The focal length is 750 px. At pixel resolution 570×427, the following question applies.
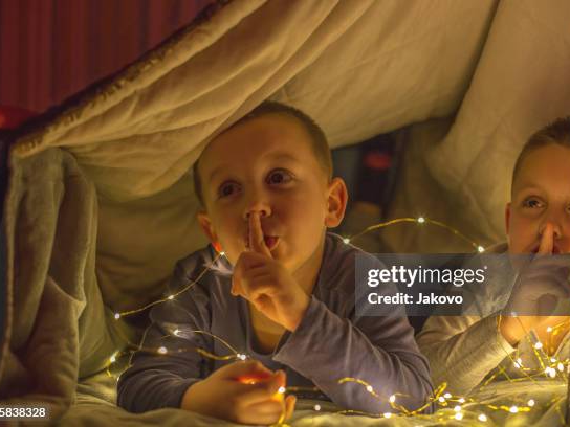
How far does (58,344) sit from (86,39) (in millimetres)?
806

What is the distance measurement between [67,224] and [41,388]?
0.21 meters

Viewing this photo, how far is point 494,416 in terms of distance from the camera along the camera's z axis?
900 millimetres

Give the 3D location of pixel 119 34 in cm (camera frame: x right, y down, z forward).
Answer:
(-32, -35, 149)

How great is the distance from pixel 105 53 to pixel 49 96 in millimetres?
153

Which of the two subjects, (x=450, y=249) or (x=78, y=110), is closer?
(x=78, y=110)

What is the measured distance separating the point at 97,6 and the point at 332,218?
0.75 m

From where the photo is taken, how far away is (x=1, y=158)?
0.85 meters

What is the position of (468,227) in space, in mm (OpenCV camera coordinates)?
(320, 25, 1305)

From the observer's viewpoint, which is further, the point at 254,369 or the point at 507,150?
the point at 507,150

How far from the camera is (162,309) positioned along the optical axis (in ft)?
3.53

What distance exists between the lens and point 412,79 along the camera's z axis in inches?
45.9

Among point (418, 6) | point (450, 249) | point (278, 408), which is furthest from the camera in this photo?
point (450, 249)

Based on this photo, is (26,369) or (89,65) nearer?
(26,369)

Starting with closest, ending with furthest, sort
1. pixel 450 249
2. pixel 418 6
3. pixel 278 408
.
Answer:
pixel 278 408, pixel 418 6, pixel 450 249

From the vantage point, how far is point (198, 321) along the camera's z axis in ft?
3.44

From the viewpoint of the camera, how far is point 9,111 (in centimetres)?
89

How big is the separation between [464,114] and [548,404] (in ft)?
1.73

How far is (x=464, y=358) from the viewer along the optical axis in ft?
3.31

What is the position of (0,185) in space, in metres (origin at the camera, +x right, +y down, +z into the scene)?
(-0.32, -0.03, 0.85)

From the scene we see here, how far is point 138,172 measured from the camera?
1056 mm

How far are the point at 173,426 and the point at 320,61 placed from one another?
54cm

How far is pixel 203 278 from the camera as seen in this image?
1091mm
